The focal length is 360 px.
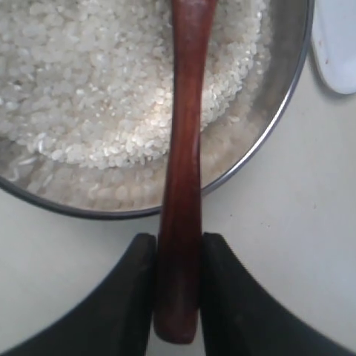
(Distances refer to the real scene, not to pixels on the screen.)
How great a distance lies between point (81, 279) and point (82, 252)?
18 mm

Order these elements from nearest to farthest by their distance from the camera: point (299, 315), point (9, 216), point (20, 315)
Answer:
point (9, 216) → point (20, 315) → point (299, 315)

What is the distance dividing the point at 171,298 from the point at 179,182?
0.108 ft

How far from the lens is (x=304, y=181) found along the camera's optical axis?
0.27 metres

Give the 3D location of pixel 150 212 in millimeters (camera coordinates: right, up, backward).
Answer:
(-10, -13, -137)

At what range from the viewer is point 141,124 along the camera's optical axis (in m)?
0.15

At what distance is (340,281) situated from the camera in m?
0.34

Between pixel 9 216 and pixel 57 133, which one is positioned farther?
pixel 9 216

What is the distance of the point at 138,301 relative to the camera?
80mm

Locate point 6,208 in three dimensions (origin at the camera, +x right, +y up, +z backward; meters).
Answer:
(-0.085, -0.015, -0.184)

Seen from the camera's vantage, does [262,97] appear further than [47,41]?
Yes

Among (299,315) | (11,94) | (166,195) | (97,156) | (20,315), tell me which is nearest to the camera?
(166,195)

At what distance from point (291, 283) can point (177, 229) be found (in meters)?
0.24

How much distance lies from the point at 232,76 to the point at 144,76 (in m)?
0.04

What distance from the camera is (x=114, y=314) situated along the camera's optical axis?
7.4 cm

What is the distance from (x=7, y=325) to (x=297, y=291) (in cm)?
22.5

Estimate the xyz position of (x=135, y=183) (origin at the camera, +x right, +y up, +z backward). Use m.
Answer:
(-0.018, -0.002, -0.156)

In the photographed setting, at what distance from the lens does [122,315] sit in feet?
0.24

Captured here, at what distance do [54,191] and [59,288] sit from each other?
10.4cm

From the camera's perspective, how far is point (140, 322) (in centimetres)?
8.2

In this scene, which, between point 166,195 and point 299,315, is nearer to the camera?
point 166,195

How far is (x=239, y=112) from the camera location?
0.587 ft

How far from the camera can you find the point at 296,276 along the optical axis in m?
0.31
